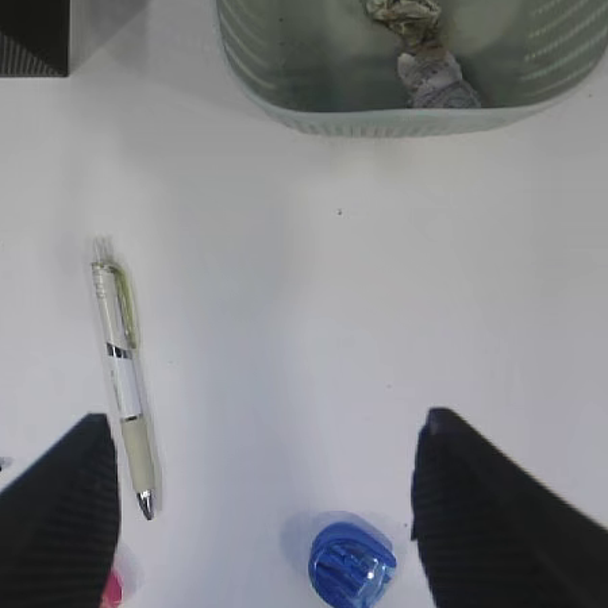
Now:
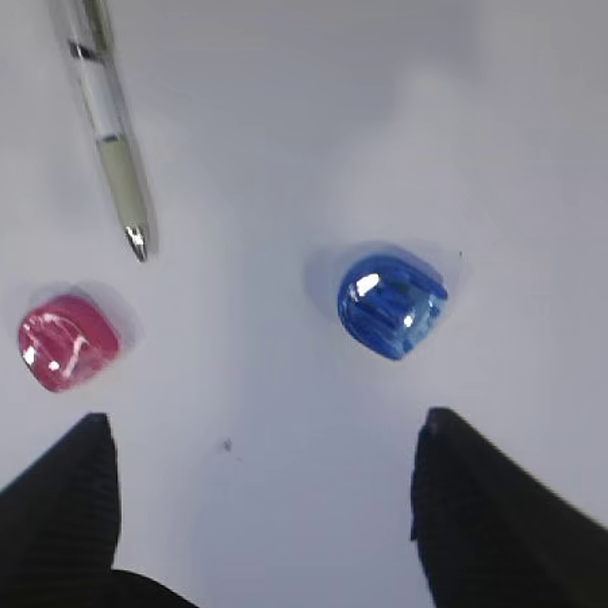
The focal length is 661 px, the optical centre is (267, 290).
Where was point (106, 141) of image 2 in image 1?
[128, 420]
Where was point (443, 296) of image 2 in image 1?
[393, 564]
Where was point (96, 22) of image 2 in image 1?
[130, 332]
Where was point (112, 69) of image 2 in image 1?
[138, 362]
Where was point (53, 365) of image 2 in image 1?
out of view
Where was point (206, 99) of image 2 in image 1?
[209, 392]
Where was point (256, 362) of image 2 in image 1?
out of view
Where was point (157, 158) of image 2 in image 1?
[167, 434]
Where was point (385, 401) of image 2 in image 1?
out of view
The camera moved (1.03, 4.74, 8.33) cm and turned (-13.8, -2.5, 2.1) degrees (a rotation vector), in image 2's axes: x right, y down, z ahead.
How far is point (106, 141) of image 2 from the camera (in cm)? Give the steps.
Match in image 1: (128, 420)
Lens distortion: small
Corrected for the turn = (128, 420) rotated by (13.8, 2.5, -2.1) degrees = (162, 263)
Disparity in y = 263 − 141 = 122 px
Pixels from centre = 263 − 290 = -27 px
Depth = (focal length × move down − pixels from centre × move ahead) ÷ disparity = (661 × 4.74 − (-27) × 8.33) ÷ 122 = (3133.14 − (-224.91)) ÷ 122 = 3358.05 ÷ 122 = 27.5 cm
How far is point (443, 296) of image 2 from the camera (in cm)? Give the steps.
Match in image 1: (393, 564)
Lens distortion: small
Corrected for the turn = (393, 564) rotated by (13.8, 2.5, -2.1) degrees = (421, 388)
Disparity in y = 388 − 296 = 92 px
Pixels from centre = 388 − 290 = 98 px
Depth = (focal length × move down − pixels from centre × move ahead) ÷ disparity = (661 × 4.74 − 98 × 8.33) ÷ 92 = (3133.14 − 816.34) ÷ 92 = 2316.8 ÷ 92 = 25.2 cm
